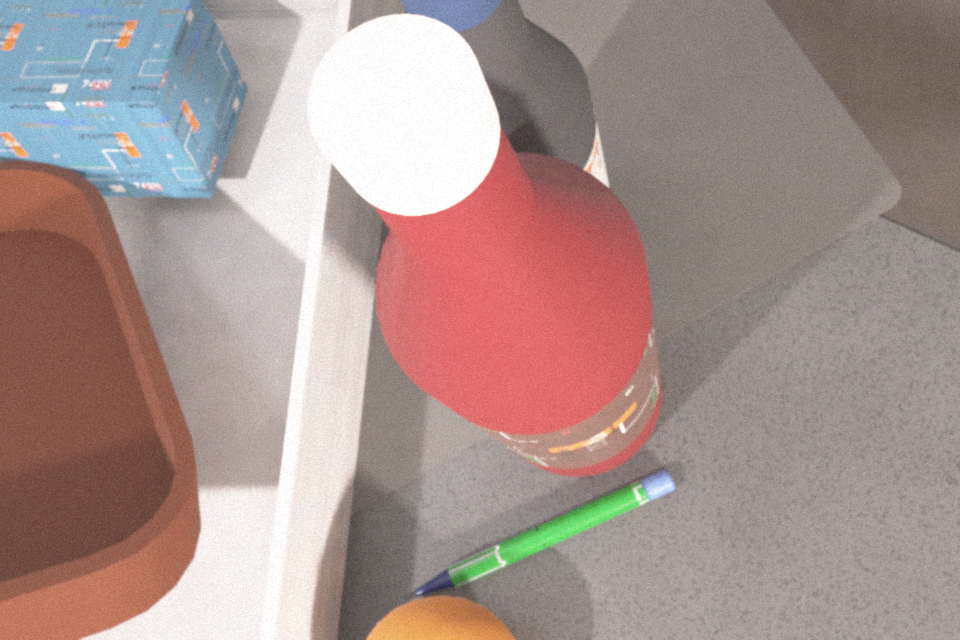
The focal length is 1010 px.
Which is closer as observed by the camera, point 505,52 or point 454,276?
point 454,276

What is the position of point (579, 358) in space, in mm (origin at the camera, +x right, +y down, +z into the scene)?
(25, 10, 256)

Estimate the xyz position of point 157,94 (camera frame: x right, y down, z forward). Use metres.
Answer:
(-0.139, -0.097, 0.434)

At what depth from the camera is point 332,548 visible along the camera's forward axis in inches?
17.34

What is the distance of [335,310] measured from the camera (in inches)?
17.07

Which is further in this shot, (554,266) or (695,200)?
(695,200)

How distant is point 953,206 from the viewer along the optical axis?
102.3 cm

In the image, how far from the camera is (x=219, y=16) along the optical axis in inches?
20.95

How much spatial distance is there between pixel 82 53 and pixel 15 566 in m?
0.23

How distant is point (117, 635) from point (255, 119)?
259 mm

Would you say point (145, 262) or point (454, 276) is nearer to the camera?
point (454, 276)

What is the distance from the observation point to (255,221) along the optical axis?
50.3cm

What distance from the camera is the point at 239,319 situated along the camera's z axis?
1.616 feet

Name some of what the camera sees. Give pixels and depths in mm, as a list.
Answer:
- pen (550,533): 435 mm

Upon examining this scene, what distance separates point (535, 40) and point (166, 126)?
0.21 metres

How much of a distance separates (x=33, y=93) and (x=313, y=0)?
5.63 inches

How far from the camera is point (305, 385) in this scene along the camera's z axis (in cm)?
40.3

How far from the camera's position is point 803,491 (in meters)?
0.43
